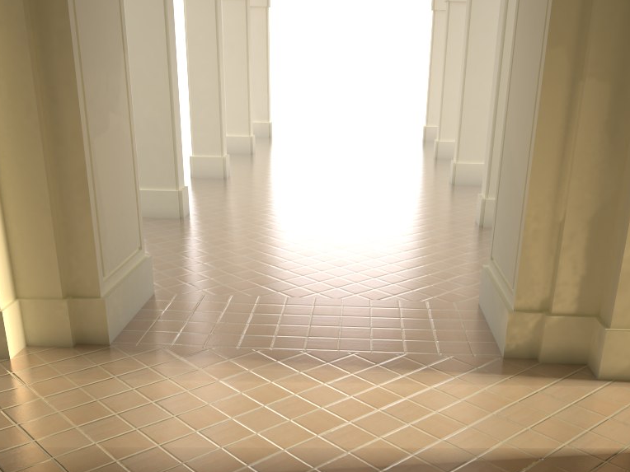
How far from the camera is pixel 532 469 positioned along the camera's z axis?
443 cm

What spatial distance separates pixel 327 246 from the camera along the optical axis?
391 inches

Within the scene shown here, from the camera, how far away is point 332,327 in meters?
6.92

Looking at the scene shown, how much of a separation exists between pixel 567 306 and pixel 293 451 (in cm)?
280

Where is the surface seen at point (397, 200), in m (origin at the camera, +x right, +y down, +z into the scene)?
(1.48, -0.62, 13.23)

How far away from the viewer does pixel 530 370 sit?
5967mm

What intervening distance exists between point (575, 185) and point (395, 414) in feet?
7.65

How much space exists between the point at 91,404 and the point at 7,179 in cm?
205

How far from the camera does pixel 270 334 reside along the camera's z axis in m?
6.71

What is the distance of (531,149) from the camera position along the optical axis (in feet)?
19.5

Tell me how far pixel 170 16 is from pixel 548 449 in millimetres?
8610

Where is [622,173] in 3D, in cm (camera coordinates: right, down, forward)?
(241, -48, 576)

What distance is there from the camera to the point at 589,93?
18.5ft

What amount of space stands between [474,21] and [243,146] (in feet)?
22.6

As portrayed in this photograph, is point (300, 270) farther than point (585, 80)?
Yes

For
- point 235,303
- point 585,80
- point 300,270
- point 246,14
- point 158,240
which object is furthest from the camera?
point 246,14

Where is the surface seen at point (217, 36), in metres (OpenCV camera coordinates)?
(-1.86, -3.75, 14.71)

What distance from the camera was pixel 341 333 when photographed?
22.2 feet

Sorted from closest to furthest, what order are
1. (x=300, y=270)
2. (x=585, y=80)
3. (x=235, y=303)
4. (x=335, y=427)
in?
(x=335, y=427), (x=585, y=80), (x=235, y=303), (x=300, y=270)

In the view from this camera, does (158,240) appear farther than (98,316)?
Yes

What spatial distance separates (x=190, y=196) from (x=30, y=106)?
290 inches

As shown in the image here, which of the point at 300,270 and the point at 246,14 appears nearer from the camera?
the point at 300,270

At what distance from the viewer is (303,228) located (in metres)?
11.0
